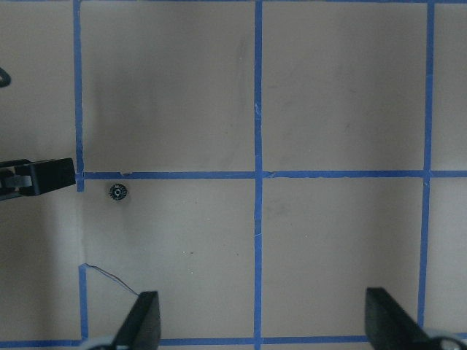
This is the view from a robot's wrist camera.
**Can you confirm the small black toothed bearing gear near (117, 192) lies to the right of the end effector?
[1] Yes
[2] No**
[2]

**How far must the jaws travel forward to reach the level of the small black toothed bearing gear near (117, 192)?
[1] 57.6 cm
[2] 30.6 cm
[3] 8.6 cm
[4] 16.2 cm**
[2]

